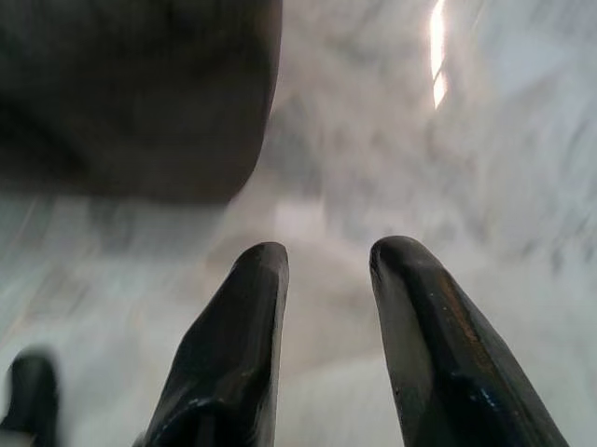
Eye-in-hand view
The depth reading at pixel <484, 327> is 0.064 m.
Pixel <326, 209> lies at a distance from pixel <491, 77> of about 0.501 m.
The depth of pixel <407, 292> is 0.073 m.
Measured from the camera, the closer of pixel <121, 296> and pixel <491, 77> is pixel <121, 296>.
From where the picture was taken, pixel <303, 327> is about 0.632 m away.
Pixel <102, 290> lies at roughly 0.611 m from the camera.
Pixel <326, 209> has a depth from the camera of 0.680 m.
